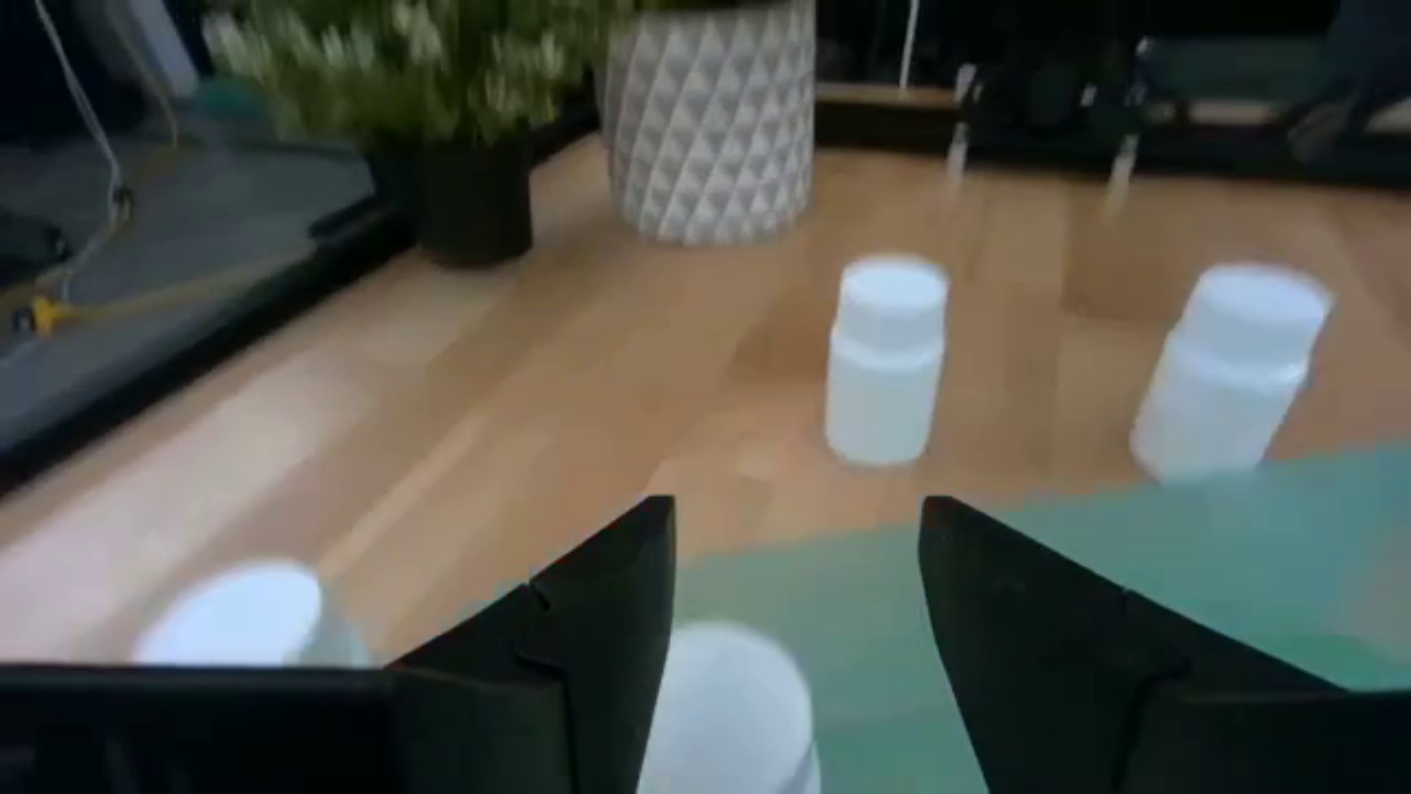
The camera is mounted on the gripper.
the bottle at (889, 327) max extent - 7 centimetres
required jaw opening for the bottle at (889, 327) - 4 centimetres
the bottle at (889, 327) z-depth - 23 centimetres
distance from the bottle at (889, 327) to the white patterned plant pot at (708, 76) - 20 centimetres
